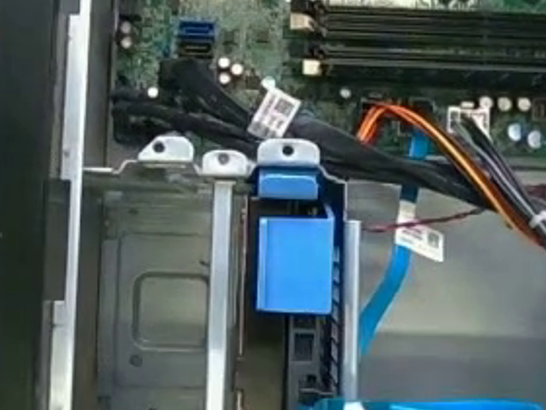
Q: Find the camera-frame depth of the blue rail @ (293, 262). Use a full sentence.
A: From the lens, the blue rail @ (293, 262) is about 21.9 centimetres away.
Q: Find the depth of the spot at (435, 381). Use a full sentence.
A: From the lens, the spot at (435, 381) is about 37.4 centimetres away.
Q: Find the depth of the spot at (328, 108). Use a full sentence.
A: From the lens, the spot at (328, 108) is about 35.3 centimetres away.
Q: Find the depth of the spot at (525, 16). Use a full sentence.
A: From the lens, the spot at (525, 16) is about 35.5 centimetres away.
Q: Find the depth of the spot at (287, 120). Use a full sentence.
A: From the lens, the spot at (287, 120) is about 28.7 centimetres away.
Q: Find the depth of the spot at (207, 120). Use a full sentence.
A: From the lens, the spot at (207, 120) is about 30.2 centimetres away.
